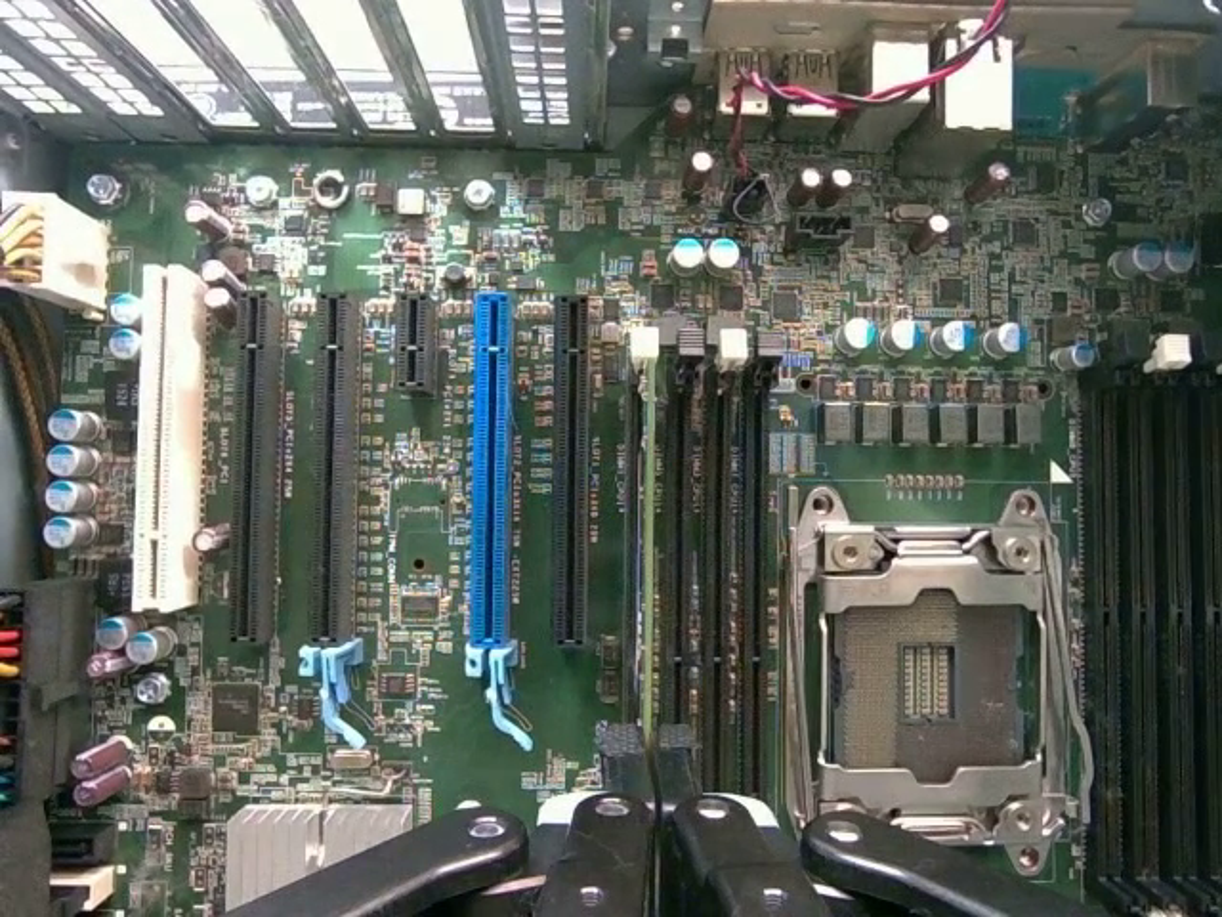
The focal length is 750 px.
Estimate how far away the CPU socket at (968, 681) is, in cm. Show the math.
Actual size ~ 7.9 cm
Edge pixels: (785, 681), (1070, 681)
Size in pixels = 1070 - 785 = 285 px
Distance = focal length * actual size / size in pixels = 750 * 7.9 / 285 = 20.8 cm
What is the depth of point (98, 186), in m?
0.199
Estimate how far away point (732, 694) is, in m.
0.197
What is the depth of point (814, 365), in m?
0.205
